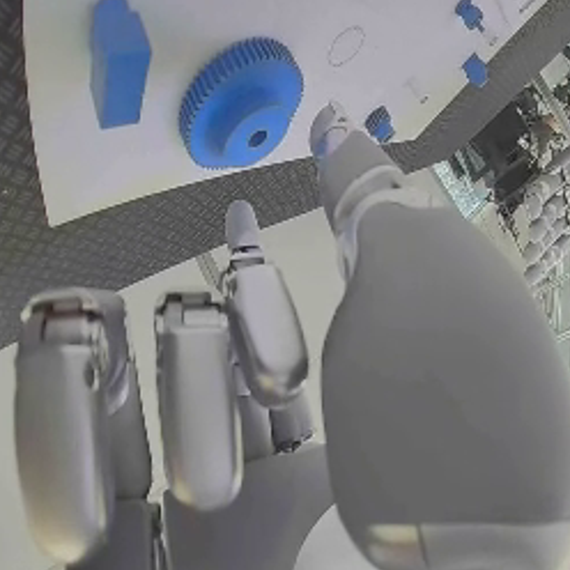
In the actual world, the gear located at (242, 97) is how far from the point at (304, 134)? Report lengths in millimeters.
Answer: Approximately 98 mm.
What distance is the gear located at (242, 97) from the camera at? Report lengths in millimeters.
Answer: Approximately 121 mm.
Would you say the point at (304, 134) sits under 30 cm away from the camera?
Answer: Yes.
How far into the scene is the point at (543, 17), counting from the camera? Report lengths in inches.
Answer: Approximately 9.2 in.
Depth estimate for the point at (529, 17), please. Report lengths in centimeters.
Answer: Approximately 21.4 cm.
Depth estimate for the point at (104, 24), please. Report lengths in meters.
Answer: Approximately 0.066 m.
